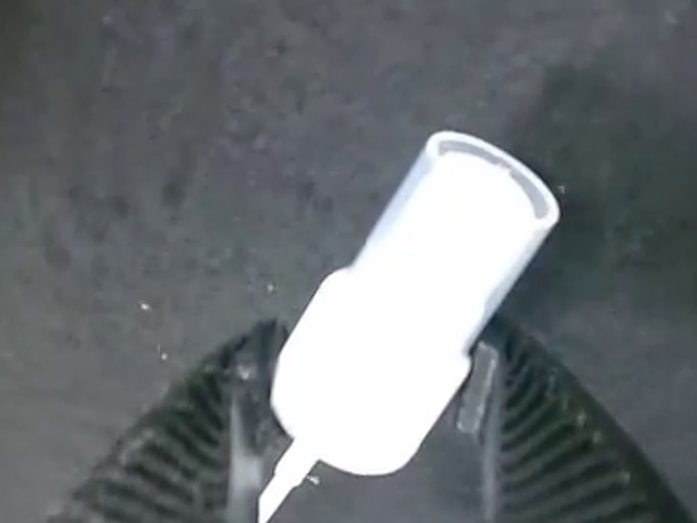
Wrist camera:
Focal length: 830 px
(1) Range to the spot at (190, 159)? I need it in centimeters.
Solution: 12.6 cm
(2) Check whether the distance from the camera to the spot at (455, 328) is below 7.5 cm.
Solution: No
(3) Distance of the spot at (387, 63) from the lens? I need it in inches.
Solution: 4.3 in
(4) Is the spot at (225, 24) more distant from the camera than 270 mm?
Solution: No
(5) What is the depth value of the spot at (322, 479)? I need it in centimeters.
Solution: 16.2 cm
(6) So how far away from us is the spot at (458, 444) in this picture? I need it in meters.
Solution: 0.149 m
